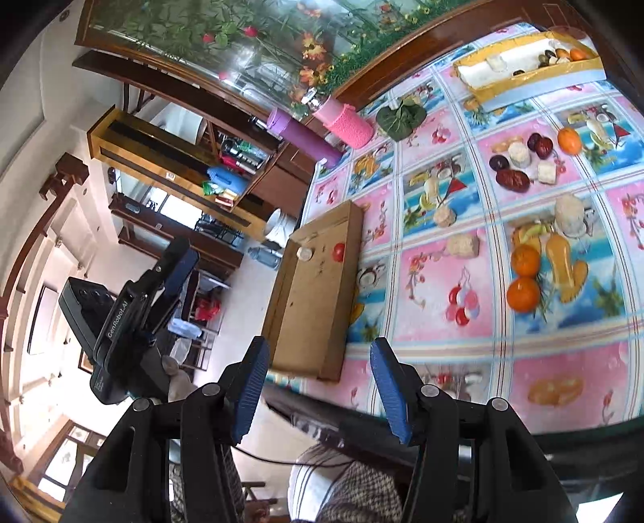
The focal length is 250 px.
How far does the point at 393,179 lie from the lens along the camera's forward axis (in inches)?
15.72

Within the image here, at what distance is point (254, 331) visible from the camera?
8.219ft

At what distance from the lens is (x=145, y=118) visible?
2.788m

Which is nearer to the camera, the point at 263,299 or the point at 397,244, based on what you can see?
the point at 397,244

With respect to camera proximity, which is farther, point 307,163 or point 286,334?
point 307,163

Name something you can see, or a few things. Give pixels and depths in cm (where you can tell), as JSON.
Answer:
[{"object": "red fruit", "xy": [339, 252]}, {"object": "fruit-print tablecloth", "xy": [442, 345], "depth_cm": 22.8}, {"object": "cardboard tray", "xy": [314, 302], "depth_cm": 44.1}]

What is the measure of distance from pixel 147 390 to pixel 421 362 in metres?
0.281

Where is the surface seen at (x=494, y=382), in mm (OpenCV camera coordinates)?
(158, 95, 166)

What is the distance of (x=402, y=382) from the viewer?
81 millimetres

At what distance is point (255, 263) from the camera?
3.321 metres

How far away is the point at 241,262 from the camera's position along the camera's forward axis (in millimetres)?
3952

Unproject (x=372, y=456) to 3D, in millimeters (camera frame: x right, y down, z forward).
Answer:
(64, 209, 230)

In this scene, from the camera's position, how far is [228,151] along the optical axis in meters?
1.785

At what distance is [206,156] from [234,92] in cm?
99.1

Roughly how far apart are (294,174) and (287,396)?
5.161 ft

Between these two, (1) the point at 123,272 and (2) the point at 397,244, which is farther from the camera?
(1) the point at 123,272

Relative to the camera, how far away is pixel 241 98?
1.247 meters

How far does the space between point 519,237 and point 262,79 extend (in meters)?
1.633
